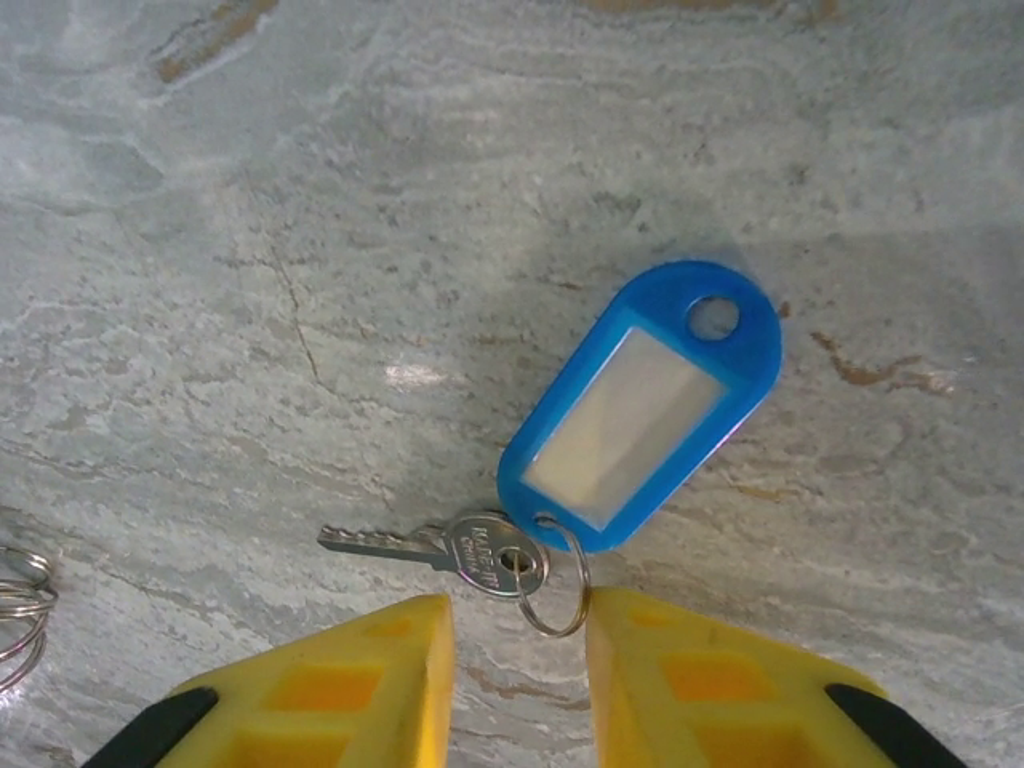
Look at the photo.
What gripper opening do I need for the blue tag at [648, 396]?
A) 4mm
B) 7mm
C) 12mm
D) 22mm
=> D
What's the range from the camera to the blue tag at [648, 396]?
A) 46mm
B) 81mm
=> B
